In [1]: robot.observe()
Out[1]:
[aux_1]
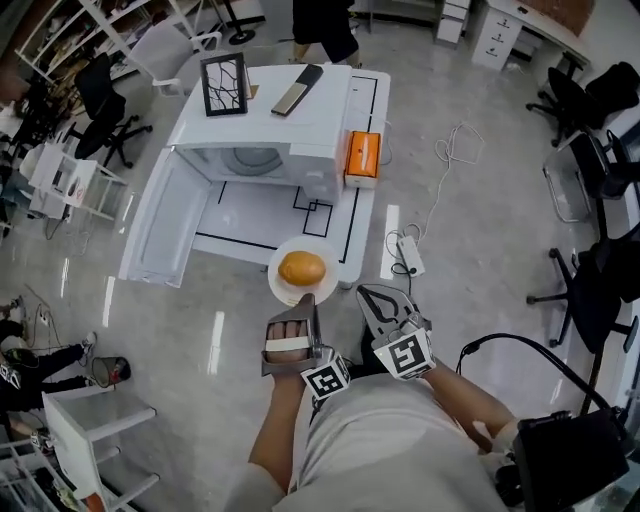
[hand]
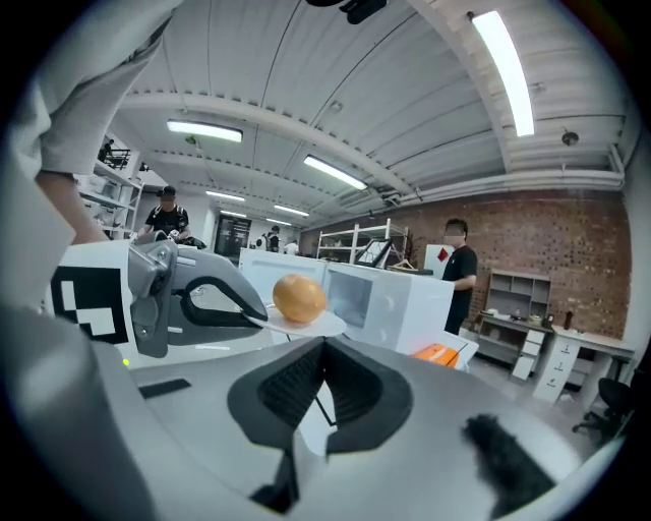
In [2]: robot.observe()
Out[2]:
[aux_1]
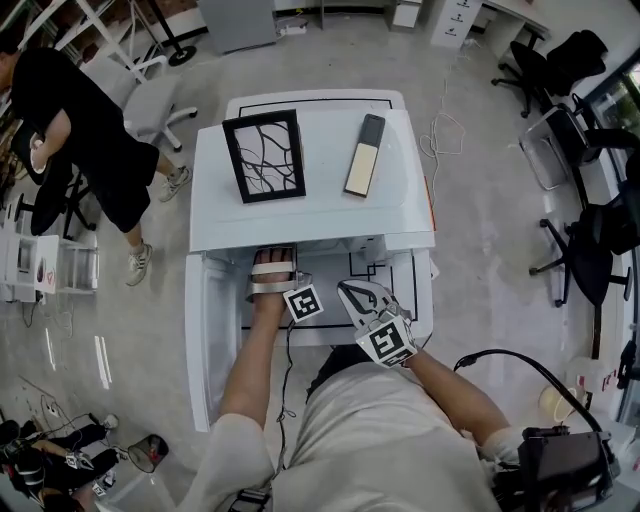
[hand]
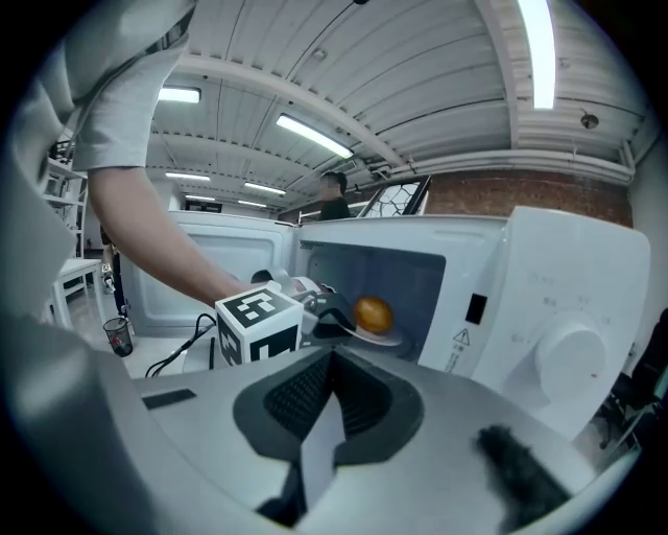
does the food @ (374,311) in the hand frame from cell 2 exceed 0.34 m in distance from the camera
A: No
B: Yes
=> A
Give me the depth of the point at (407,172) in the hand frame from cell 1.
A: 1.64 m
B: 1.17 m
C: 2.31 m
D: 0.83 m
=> C
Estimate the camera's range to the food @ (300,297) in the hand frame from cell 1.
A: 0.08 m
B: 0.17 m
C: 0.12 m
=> B
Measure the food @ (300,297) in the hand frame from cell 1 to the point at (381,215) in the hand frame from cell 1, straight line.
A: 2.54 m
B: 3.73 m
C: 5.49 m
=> B
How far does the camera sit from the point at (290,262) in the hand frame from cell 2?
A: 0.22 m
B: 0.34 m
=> B
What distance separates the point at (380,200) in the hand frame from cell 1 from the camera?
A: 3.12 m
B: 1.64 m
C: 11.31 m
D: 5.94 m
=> A
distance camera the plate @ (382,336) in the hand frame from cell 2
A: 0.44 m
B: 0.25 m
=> B
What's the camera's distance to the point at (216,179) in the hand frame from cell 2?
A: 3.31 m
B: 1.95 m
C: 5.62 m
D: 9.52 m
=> A
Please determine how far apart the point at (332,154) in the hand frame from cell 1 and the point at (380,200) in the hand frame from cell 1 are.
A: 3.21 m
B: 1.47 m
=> B
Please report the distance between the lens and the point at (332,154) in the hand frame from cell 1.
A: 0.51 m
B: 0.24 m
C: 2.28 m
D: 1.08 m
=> C
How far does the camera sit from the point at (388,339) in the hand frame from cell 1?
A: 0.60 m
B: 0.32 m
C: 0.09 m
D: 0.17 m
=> B
